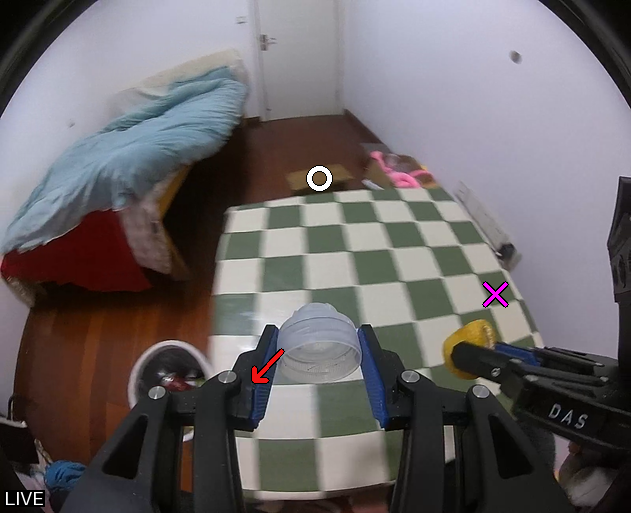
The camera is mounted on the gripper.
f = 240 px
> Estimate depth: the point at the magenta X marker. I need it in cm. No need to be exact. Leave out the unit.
37
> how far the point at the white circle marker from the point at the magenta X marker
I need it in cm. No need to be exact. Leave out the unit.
87
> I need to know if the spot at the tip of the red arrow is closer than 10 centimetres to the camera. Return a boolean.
true
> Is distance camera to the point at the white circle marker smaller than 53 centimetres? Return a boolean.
false
